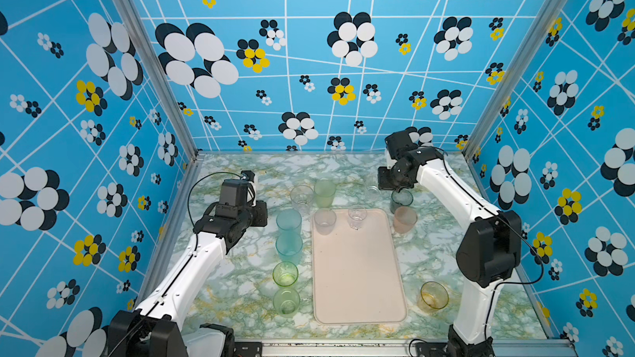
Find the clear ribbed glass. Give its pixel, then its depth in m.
(356, 214), 0.995 m
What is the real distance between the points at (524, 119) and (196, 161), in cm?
123.5
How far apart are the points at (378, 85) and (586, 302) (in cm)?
85.5
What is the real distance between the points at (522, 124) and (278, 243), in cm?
88.6
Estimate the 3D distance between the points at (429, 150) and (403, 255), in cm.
41.1
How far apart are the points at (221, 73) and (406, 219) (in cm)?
80.8
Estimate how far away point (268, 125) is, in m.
1.171
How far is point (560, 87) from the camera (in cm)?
80.8
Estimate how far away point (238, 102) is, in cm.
108.8
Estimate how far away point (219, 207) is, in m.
0.636
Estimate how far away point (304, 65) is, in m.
0.973
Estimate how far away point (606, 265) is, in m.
0.681
